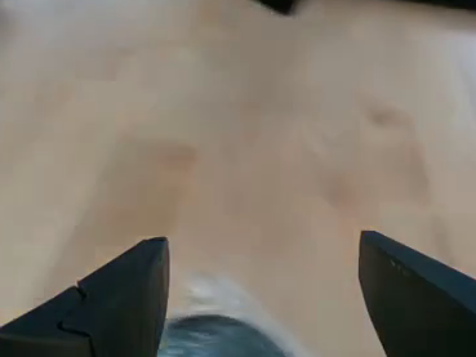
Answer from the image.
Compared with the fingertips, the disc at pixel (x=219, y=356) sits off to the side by 1.1 centimetres to the left.
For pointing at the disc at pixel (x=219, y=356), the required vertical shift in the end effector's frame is down.
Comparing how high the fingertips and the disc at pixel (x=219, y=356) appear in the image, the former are higher.
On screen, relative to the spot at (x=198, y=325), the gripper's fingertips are higher.
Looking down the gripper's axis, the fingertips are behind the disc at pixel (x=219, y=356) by 3.7 centimetres.
